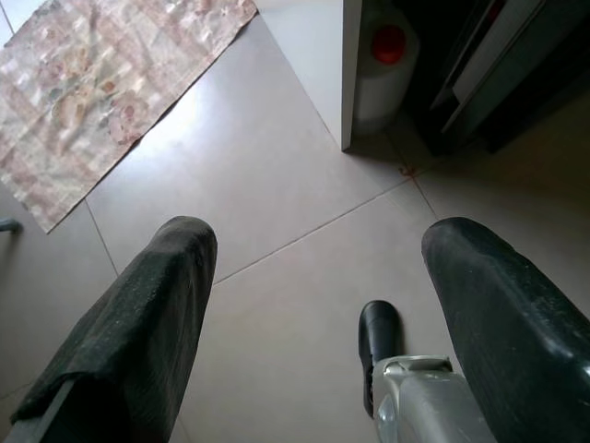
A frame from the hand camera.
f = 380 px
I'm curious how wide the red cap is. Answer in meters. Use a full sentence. The red cap is approximately 0.042 meters in width.
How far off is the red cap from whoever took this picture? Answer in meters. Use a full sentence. From the lens, the red cap is about 0.442 meters away.
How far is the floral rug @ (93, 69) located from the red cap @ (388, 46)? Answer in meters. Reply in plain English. Straight-line distance, the floral rug @ (93, 69) to the red cap @ (388, 46): 0.641 meters.
